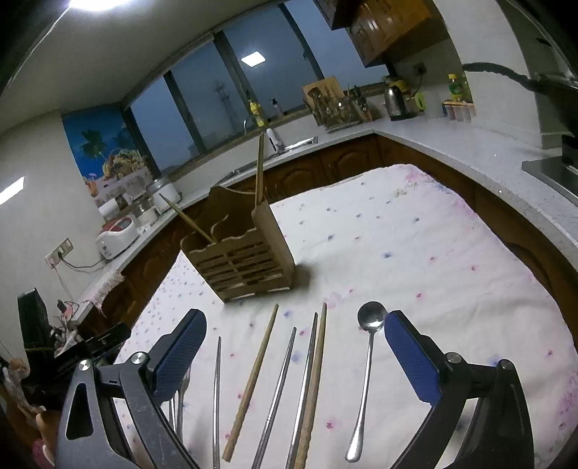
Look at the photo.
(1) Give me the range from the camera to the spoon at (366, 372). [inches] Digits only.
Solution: 7.5
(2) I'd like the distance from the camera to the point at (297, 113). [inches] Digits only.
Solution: 62.1
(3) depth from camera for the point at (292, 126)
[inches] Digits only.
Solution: 64.6
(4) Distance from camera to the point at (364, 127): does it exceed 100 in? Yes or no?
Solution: no
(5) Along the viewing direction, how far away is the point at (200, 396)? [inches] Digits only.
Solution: 9.0
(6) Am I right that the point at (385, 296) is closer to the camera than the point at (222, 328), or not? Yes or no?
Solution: yes
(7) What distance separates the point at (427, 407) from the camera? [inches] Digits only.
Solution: 5.2
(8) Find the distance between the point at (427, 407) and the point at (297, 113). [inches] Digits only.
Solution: 74.7
